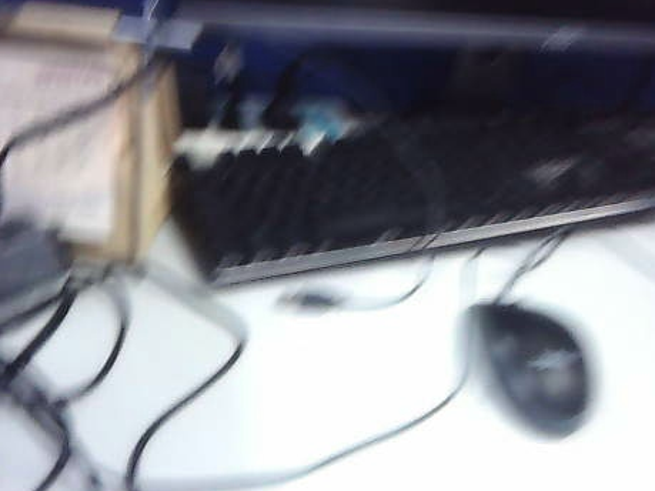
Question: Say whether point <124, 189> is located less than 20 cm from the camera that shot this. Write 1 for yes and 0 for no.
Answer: 0

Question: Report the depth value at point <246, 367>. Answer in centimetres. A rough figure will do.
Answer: About 37 cm

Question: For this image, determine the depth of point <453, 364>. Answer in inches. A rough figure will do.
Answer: About 15 in

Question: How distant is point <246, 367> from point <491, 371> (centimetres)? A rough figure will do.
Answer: About 15 cm

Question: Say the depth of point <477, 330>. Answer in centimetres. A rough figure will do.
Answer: About 42 cm

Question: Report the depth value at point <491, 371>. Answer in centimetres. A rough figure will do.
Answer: About 39 cm

